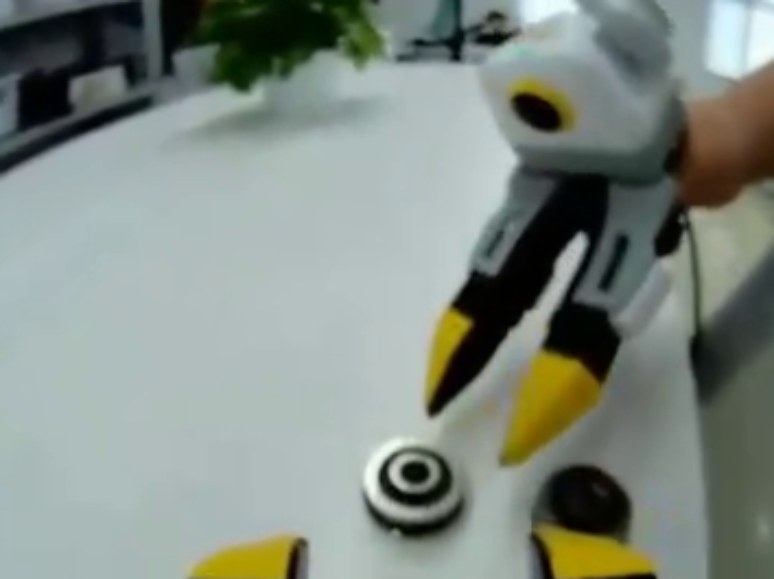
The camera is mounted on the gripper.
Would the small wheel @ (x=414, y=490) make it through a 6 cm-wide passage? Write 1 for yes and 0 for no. 1
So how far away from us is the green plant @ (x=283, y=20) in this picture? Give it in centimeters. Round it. 62 cm, roughly.
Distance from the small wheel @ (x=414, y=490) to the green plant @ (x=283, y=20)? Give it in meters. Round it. Straight line: 0.74 m.
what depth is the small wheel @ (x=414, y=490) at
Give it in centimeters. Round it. Maybe 18 cm.
